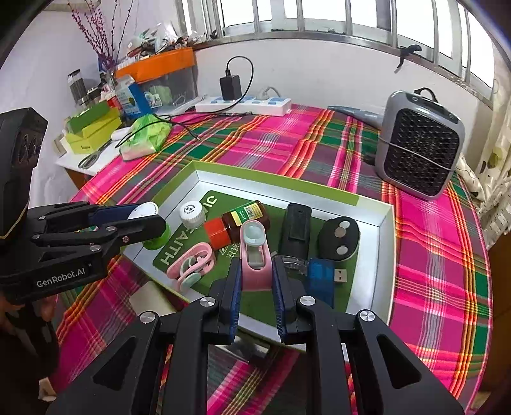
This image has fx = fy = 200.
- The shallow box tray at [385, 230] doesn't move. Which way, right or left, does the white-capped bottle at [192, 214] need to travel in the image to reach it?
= right
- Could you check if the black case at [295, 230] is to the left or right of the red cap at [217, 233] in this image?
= right
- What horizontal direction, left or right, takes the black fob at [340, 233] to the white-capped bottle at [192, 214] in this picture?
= left
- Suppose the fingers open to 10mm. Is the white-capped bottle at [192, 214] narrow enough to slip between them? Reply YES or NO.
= NO
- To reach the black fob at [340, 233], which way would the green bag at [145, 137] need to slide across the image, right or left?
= right
